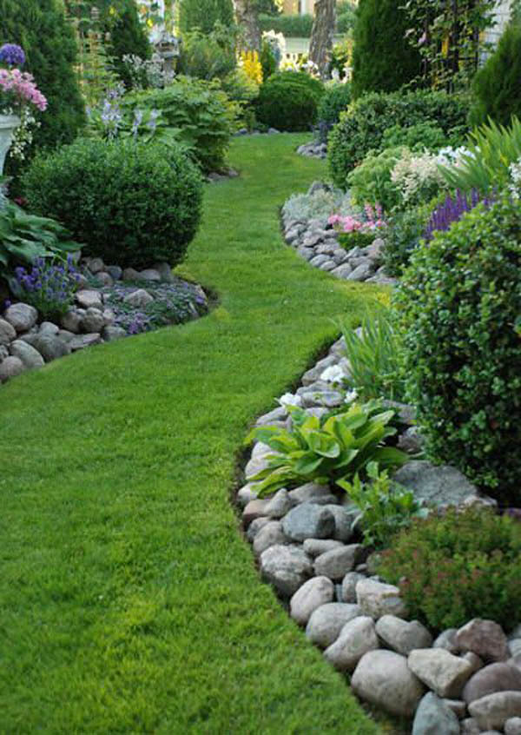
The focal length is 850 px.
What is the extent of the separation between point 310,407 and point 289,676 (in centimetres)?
179

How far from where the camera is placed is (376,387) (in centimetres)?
388

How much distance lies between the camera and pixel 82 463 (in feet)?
12.8

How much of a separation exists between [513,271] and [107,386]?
2.55m

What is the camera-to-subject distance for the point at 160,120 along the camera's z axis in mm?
10047

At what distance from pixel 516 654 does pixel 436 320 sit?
4.03ft

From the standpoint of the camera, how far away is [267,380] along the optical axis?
4.71 meters

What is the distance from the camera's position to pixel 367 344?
3.98 m

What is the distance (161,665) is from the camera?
8.29ft

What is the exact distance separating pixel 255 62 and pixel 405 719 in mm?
16950

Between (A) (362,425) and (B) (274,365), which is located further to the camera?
(B) (274,365)

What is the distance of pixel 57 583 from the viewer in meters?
2.96

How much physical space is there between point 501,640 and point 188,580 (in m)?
1.10

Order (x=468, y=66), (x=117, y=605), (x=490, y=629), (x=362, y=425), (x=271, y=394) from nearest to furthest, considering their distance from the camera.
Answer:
1. (x=490, y=629)
2. (x=117, y=605)
3. (x=362, y=425)
4. (x=271, y=394)
5. (x=468, y=66)

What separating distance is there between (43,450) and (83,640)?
1537mm

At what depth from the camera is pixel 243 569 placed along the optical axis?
119 inches

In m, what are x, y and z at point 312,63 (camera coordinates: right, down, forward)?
(1.22, -7.19, 20.17)

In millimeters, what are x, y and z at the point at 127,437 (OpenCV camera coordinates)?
(-648, 340, 4141)

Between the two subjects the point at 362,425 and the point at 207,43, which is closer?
the point at 362,425

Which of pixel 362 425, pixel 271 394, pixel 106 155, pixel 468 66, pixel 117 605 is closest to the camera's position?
pixel 117 605

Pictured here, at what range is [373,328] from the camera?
13.2 feet

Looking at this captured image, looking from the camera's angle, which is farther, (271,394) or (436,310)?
(271,394)

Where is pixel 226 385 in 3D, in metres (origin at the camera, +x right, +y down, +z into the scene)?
(-0.19, 0.10, 4.71)
